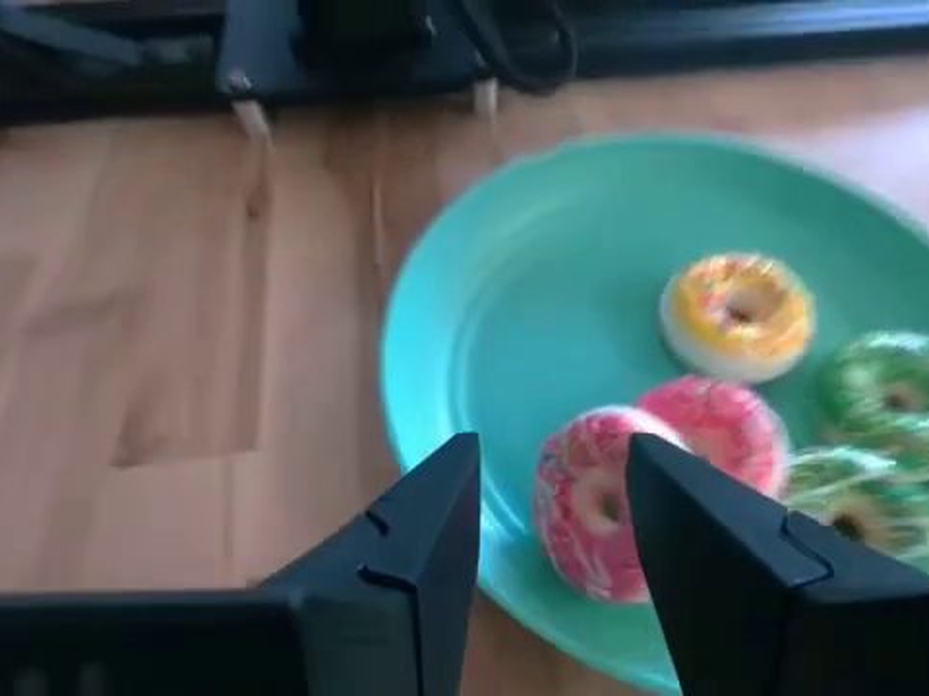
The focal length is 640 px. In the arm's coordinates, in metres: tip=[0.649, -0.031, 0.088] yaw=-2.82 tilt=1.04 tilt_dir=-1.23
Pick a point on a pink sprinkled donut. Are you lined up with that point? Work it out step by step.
Pink sprinkled donut: at (581, 511)
Where the gripper would land if lowered straight down: (553, 587)
Gap right in the image: about 0.008 m
Gap up in the image: about 0.015 m
Image right, in the arm's axes = (cos(yaw), sin(yaw)) = (cos(-2.82), sin(-2.82)) = (-0.949, -0.316)
Image up, in the arm's axes = (-sin(yaw), cos(yaw)) = (0.316, -0.949)
Move = gap right * image right + gap up * image up = 0.008 * (-0.949, -0.316) + 0.015 * (0.316, -0.949) = (-0.003, -0.017) m
Target = tip + move = (0.649, -0.031) + (-0.003, -0.017) = (0.646, -0.048) m
Length of the move = sqrt((-0.003)^2 + (-0.017)^2) = 0.017 m
Lined up (within 0.02 m)? 0.017 < 0.02, so yes
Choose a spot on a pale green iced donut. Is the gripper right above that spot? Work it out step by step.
Pale green iced donut: at (908, 397)
Where the gripper would land if lowered straight down: (553, 587)
Gap right in the image: about 0.111 m
Gap up in the image: about 0.056 m
Image right, in the arm's axes = (cos(yaw), sin(yaw)) = (cos(-2.82), sin(-2.82)) = (-0.949, -0.316)
Image up, in the arm's axes = (-sin(yaw), cos(yaw)) = (0.316, -0.949)
Move = gap right * image right + gap up * image up = 0.111 * (-0.949, -0.316) + 0.056 * (0.316, -0.949) = (-0.088, -0.088) m
Target = tip + move = (0.649, -0.031) + (-0.088, -0.088) = (0.561, -0.119) m
Length of the move = sqrt((-0.088)^2 + (-0.088)^2) = 0.124 m
Lined up (within 0.02 m)? 0.124 >= 0.02, so no
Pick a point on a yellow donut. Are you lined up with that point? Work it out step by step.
Yellow donut: at (736, 300)
Where the gripper would land if lowered straight down: (553, 587)
Gap right in the image: about 0.064 m
Gap up in the image: about 0.090 m
Image right, in the arm's axes = (cos(yaw), sin(yaw)) = (cos(-2.82), sin(-2.82)) = (-0.949, -0.316)
Image up, in the arm's axes = (-sin(yaw), cos(yaw)) = (0.316, -0.949)
Move = gap right * image right + gap up * image up = 0.064 * (-0.949, -0.316) + 0.090 * (0.316, -0.949) = (-0.032, -0.106) m
Target = tip + move = (0.649, -0.031) + (-0.032, -0.106) = (0.617, -0.137) m
Length of the move = sqrt((-0.032)^2 + (-0.106)^2) = 0.111 m
Lined up (within 0.02 m)? 0.111 >= 0.02, so no
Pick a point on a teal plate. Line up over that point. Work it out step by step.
Teal plate: at (521, 339)
Where the gripper would land if lowered straight down: (553, 587)
Gap right in the image: about -0.007 m
Gap up in the image: about 0.087 m
Image right, in the arm's axes = (cos(yaw), sin(yaw)) = (cos(-2.82), sin(-2.82)) = (-0.949, -0.316)
Image up, in the arm's axes = (-sin(yaw), cos(yaw)) = (0.316, -0.949)
Move = gap right * image right + gap up * image up = -0.007 * (-0.949, -0.316) + 0.087 * (0.316, -0.949) = (0.034, -0.080) m
Target = tip + move = (0.649, -0.031) + (0.034, -0.080) = (0.683, -0.111) m
Length of the move = sqrt(0.034^2 + (-0.080)^2) = 0.087 m
Lined up to begin with (within 0.02 m)? 0.087 >= 0.02, so no
